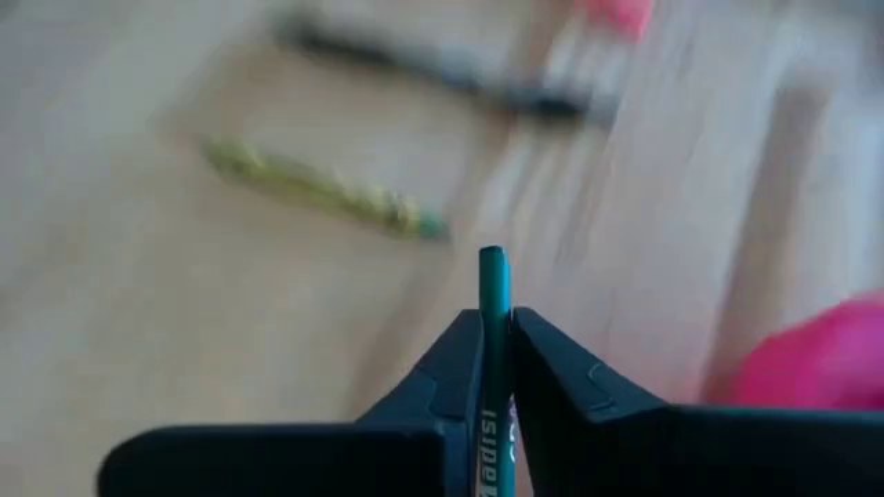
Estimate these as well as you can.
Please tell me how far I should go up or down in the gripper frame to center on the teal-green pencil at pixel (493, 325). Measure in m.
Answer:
Up by 0.007 m.
